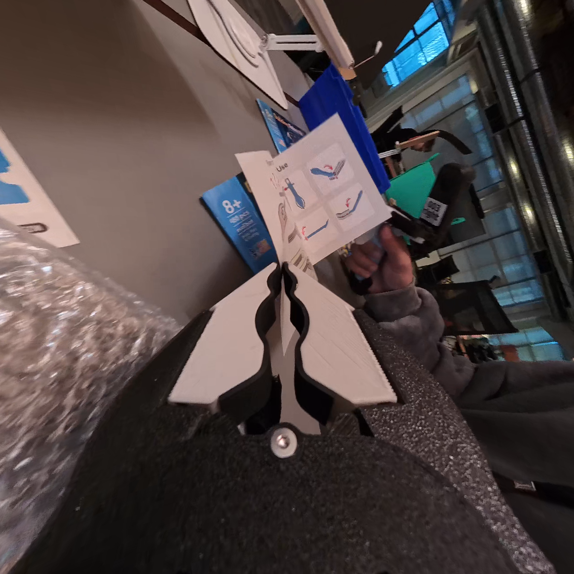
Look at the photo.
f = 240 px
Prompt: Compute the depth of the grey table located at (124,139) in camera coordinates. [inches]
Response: 7.0 inches.

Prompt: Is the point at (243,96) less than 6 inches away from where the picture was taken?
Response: Nope

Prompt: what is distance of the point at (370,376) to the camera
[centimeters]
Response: Approximately 7.0 centimeters.

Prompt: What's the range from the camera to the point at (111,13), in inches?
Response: It's 8.1 inches away.

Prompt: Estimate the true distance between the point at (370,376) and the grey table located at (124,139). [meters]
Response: Just about 0.226 meters.

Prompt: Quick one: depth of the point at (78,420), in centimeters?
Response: Around 8.0 centimeters.

